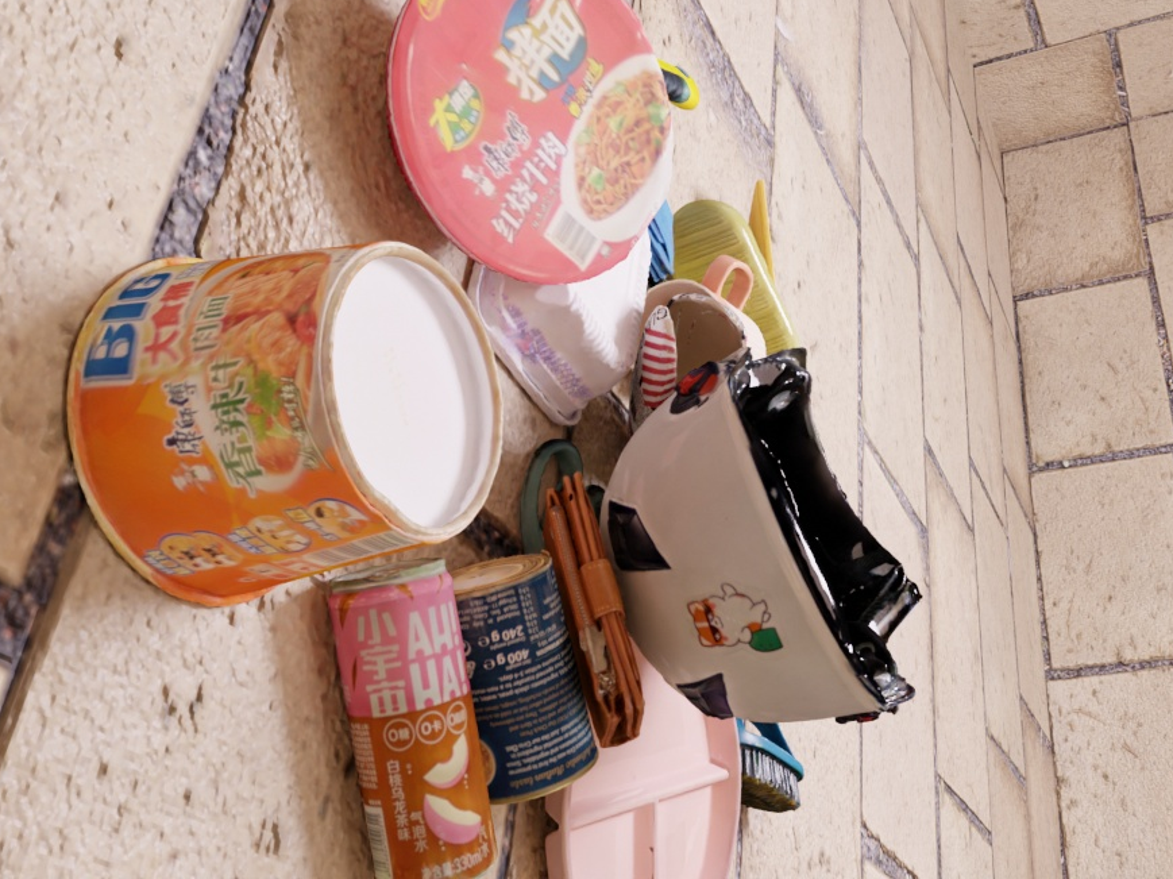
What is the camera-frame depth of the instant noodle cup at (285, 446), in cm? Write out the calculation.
Edges: (65, 424), (502, 424)
Real size parallel to the image plane ≈ 18.0 cm
Size in pixels = 502 - 65 = 437 px
Focal length ≈ 1240 px
Depth = focal length * real size / size in pixels = 1240 * 18.0 / 437 = 51.1 cm
